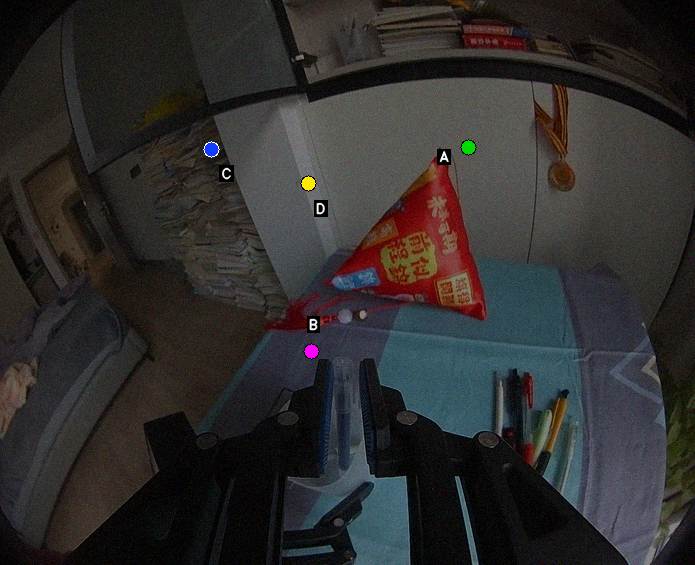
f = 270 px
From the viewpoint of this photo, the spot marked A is 17.8 inches away.
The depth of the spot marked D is 24.9 inches.
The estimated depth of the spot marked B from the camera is 13.7 inches.
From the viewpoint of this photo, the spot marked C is 28.5 inches away.
